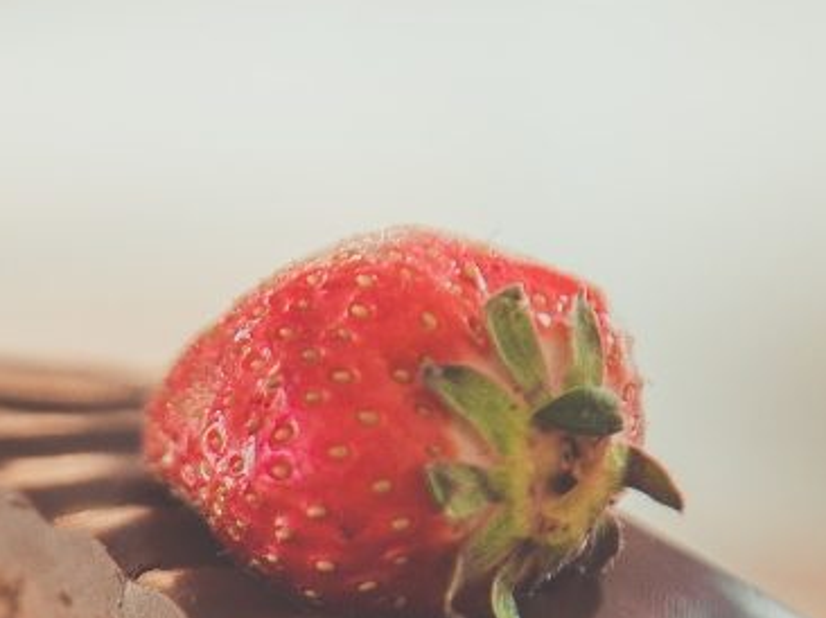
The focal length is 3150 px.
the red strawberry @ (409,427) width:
1.1 inches
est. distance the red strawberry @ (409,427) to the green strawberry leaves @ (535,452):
0.4 inches
